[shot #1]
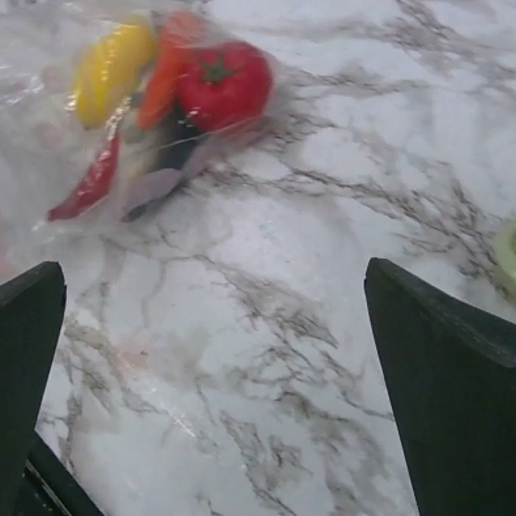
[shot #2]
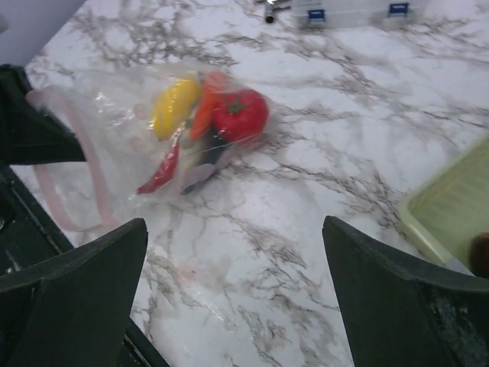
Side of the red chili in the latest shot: left.
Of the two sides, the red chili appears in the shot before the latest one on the left.
